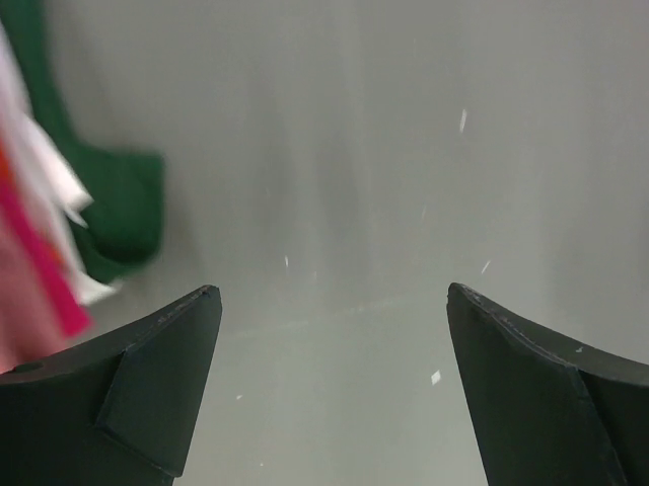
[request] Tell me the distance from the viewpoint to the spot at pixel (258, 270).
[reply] 25.0 centimetres
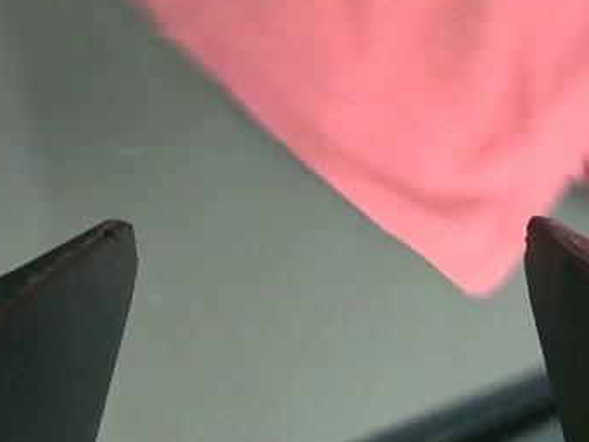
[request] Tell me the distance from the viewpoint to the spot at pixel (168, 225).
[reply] 21.6 centimetres
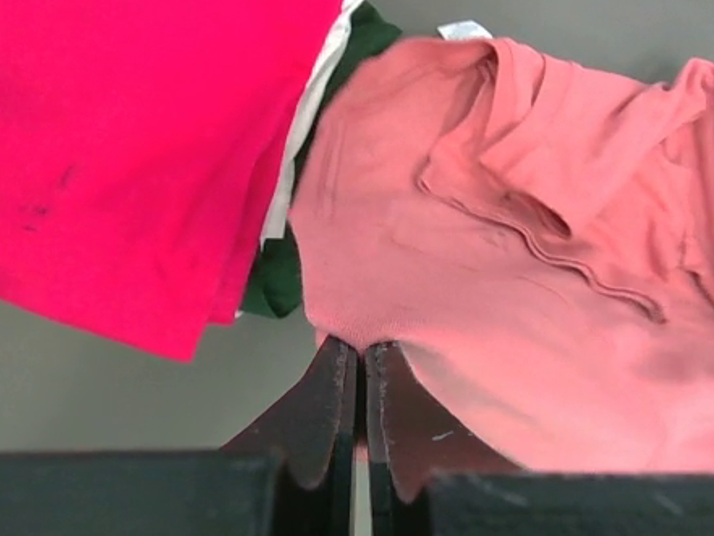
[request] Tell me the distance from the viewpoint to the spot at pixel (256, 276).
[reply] 35.1 centimetres
